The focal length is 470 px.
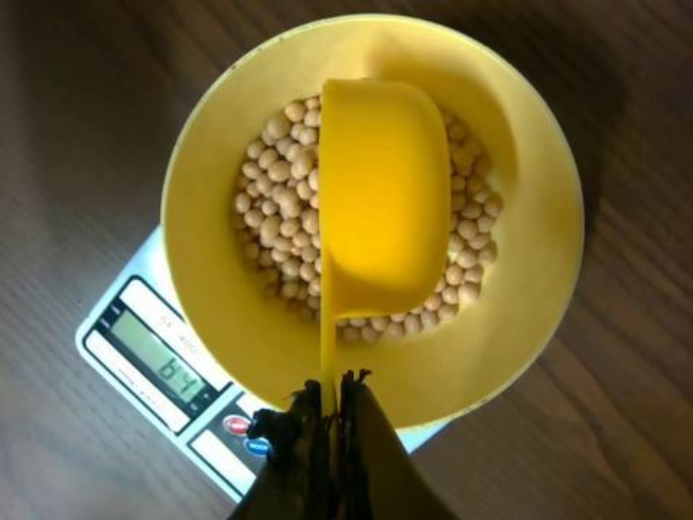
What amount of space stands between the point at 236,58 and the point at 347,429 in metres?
0.181

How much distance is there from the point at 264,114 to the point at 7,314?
19.8cm

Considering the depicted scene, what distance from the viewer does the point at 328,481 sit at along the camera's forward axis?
6.7 cm

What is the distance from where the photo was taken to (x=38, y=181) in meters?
0.224

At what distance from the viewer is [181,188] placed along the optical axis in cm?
13.9

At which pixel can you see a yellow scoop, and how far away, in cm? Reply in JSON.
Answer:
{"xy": [378, 195], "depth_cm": 10.0}

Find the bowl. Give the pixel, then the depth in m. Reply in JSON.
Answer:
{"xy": [542, 275], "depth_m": 0.140}

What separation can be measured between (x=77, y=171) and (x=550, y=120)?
0.210 metres

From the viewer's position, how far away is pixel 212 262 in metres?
0.155

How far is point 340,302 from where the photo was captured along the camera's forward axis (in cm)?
10.1

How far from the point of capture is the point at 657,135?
0.643 feet

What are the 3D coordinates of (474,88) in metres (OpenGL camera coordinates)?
(0.037, 0.050, -0.137)

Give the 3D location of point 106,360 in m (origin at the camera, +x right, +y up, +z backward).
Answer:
(-0.119, -0.050, -0.225)

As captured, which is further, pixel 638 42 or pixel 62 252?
pixel 62 252

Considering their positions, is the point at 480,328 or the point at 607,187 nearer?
the point at 480,328

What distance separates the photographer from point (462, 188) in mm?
164

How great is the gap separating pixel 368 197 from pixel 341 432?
48mm

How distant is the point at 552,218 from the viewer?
135 mm

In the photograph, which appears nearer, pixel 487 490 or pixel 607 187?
pixel 607 187
